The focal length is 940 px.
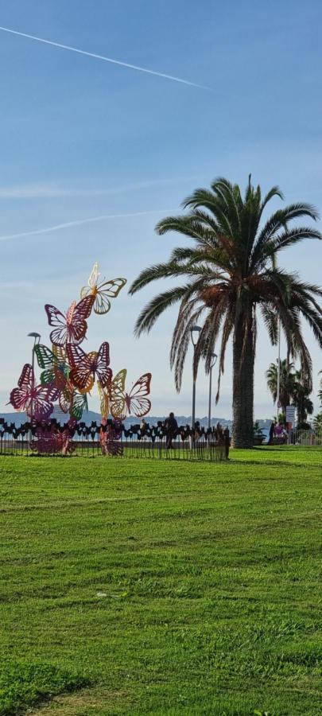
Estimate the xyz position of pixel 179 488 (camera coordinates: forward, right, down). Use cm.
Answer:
(1677, 33, 234)

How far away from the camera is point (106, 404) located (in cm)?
2673

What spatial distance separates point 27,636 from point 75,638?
0.38m

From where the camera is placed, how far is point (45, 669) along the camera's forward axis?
6.45 metres

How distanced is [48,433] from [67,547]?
14.6m

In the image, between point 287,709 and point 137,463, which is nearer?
point 287,709

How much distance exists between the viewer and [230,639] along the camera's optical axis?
7469 mm

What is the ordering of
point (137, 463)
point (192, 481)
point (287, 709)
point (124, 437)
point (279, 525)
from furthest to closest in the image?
point (124, 437)
point (137, 463)
point (192, 481)
point (279, 525)
point (287, 709)

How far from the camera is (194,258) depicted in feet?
104

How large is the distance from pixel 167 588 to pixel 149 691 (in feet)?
9.66

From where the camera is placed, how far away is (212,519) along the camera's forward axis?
13.1 meters

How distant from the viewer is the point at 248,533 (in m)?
12.2

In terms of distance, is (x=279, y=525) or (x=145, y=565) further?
(x=279, y=525)

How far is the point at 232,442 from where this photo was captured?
108 feet

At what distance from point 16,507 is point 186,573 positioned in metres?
4.51

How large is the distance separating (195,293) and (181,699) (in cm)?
2688

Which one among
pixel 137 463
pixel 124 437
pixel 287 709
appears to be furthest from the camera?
pixel 124 437

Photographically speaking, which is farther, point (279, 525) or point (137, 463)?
point (137, 463)

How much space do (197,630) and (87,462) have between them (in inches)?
551

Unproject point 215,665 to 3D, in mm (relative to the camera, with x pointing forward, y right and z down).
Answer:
(6832, 394, 2241)

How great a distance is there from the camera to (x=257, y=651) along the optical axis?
23.7 ft

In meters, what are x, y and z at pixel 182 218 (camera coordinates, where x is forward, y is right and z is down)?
(31.89, 0.73, -4.75)

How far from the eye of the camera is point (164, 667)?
669 centimetres
